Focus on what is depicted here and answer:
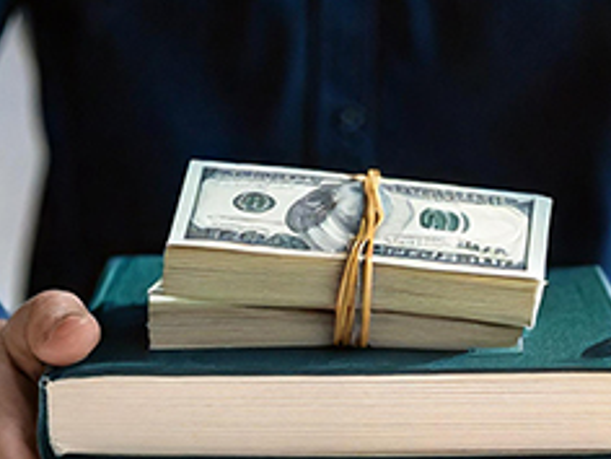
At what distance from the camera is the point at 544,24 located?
1.62 meters

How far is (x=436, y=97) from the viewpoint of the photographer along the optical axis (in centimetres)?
165

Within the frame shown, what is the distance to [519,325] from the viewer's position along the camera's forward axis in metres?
0.86

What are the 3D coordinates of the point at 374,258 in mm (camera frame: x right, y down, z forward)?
(37, 16, 842)

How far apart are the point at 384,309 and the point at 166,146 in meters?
0.86

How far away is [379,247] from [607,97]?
0.85 m

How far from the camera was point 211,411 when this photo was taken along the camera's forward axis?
848 millimetres

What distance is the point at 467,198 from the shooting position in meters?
0.95

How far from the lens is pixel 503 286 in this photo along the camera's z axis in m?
0.85

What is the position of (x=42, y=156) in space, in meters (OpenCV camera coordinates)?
(-0.36, -0.10, 2.16)

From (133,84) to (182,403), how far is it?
0.86 metres

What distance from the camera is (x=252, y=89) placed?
165cm

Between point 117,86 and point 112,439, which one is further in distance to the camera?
point 117,86

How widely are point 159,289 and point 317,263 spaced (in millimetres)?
97

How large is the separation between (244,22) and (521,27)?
287 mm

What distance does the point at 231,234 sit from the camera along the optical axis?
865mm

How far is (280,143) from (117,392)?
85cm

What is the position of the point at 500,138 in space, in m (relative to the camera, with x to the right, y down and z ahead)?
(0.21, -0.10, 1.67)

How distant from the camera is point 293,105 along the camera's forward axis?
64.9 inches

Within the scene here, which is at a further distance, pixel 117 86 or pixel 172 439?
pixel 117 86
